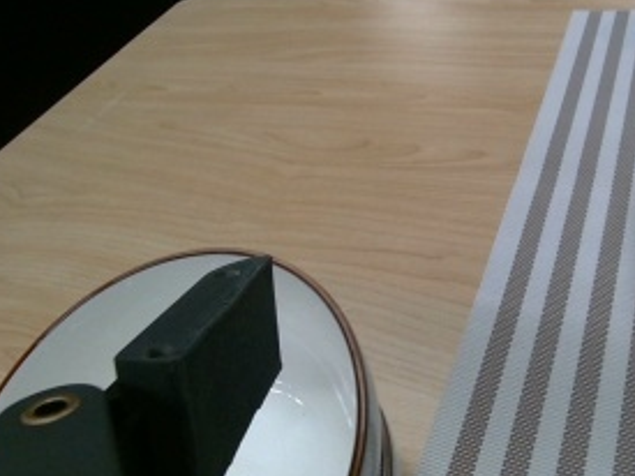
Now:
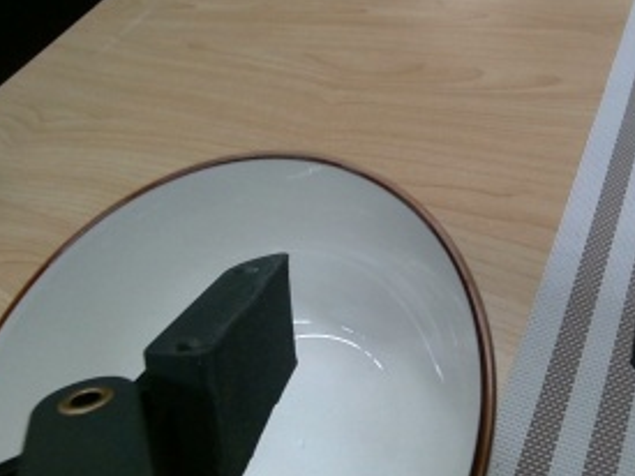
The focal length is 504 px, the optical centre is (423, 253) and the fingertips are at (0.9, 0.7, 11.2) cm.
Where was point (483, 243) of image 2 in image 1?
[415, 301]
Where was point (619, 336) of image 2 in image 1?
[528, 378]
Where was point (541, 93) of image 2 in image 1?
[469, 166]
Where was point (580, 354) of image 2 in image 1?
[494, 400]
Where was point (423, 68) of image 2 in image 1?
[369, 144]
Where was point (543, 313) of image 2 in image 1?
[465, 360]
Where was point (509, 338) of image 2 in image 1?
[435, 384]
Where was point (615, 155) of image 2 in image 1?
[529, 220]
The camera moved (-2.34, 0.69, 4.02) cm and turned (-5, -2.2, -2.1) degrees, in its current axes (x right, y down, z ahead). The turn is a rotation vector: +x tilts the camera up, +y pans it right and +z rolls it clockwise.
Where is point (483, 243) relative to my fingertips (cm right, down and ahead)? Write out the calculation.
Match in image 1: (415, 301)
Lens distortion: small
With the camera's turn undone = (415, 301) rotated by (5, 2.2, 2.1) degrees = (433, 257)
Shift in x = 433 − 483 = -50 px
Pixels from centre = 433 − 423 = 10 px
Depth = (focal length × move right − pixels from centre × move ahead) / shift = (504 × (-2.34) − 10 × 4.02) / (-50) = (-1179.36 − 40.2) / (-50) = -1219.56 / (-50) = 24.4 cm
Right of the camera = (x − centre x) × depth / focal length = (483 − 423) × 24.4 / 504 = 2.9 cm
Down from the camera = (y − centre y) × depth / focal length = (243 − 253) × 24.4 / 504 = -0.5 cm
Offset = (right, down, depth) − fingertips = (2.9, -0.5, 24.4) − (0.9, 0.7, 11.2) = (2.0, -1.2, 13.2) cm
Would closing now pinch that exact spot? no
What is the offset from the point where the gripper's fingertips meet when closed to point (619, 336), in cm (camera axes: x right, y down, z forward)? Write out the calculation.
Match in image 1: (528, 378)
Lens distortion: small
With the camera's turn undone = (528, 378) rotated by (5, 2.2, 2.1) degrees = (542, 337)
Shift in x = 542 − 619 = -77 px
Pixels from centre = 542 − 423 = 119 px
Depth = (focal length × move right − pixels from centre × move ahead) / shift = (504 × (-2.34) − 119 × 4.02) / (-77) = (-1179.36 − 478.38) / (-77) = -1657.74 / (-77) = 21.5 cm
Right of the camera = (x − centre x) × depth / focal length = (619 − 423) × 21.5 / 504 = 8.4 cm
Down from the camera = (y − centre y) × depth / focal length = (336 − 253) × 21.5 / 504 = 3.5 cm
Offset = (right, down, depth) − fingertips = (8.4, 3.5, 21.5) − (0.9, 0.7, 11.2) = (7.5, 2.8, 10.3) cm
Would closing now pinch that exact spot? no
